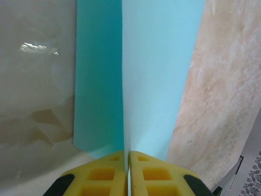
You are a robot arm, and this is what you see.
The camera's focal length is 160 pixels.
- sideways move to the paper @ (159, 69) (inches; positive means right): 0.9
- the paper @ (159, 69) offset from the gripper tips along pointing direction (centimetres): 4.6
